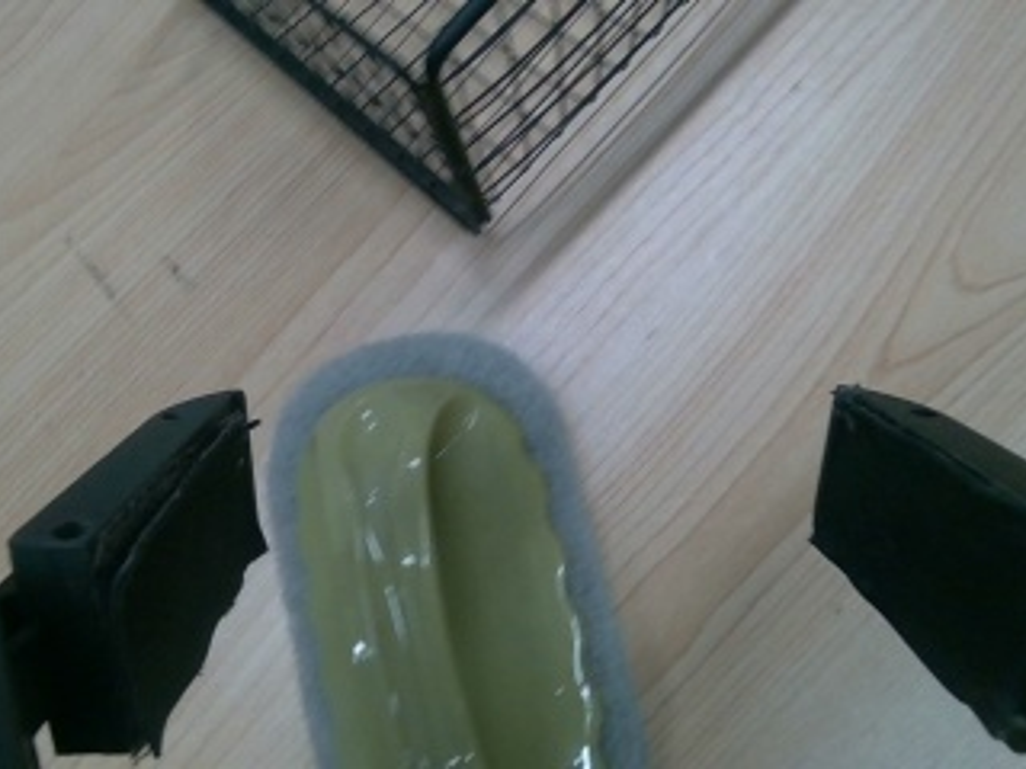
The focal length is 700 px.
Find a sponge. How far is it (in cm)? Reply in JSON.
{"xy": [460, 645], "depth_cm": 14.8}
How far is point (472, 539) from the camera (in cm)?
15.3
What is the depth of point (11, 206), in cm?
23.5
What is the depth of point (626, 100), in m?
0.20
